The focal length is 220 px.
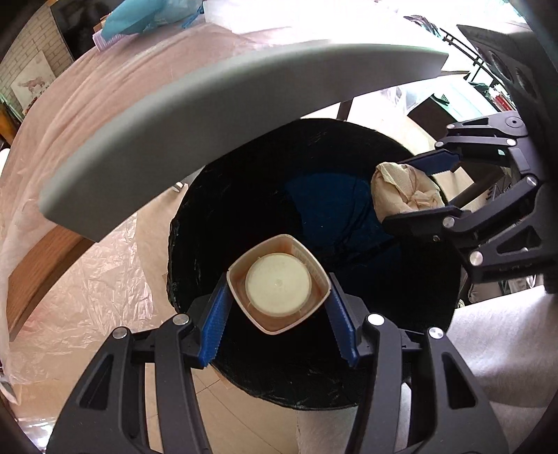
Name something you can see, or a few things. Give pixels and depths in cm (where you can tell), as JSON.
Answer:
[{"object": "open black trash bin", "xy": [243, 195]}, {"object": "towel", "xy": [404, 192], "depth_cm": 12.6}, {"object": "cream lid", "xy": [278, 284], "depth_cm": 10.3}]

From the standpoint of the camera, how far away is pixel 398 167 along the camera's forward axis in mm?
132

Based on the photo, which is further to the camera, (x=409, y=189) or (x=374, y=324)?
(x=409, y=189)

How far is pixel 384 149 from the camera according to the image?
17.2 cm

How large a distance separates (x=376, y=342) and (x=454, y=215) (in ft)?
0.29

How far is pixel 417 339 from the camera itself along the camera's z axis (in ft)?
0.21

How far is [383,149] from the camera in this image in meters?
0.17

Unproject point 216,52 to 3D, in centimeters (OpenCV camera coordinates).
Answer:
(-3.2, -9.2, 8.2)

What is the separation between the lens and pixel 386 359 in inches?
2.09

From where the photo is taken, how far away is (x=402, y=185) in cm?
12.8

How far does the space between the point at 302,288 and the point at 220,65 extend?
11.2cm

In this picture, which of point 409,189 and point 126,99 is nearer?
point 126,99

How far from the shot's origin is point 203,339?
0.07m

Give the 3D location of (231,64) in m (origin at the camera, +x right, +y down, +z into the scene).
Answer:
(-0.019, -0.070, 0.071)

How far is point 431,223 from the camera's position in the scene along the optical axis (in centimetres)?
10.5

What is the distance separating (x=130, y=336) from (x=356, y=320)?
0.09 metres

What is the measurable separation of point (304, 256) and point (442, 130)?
2.157ft
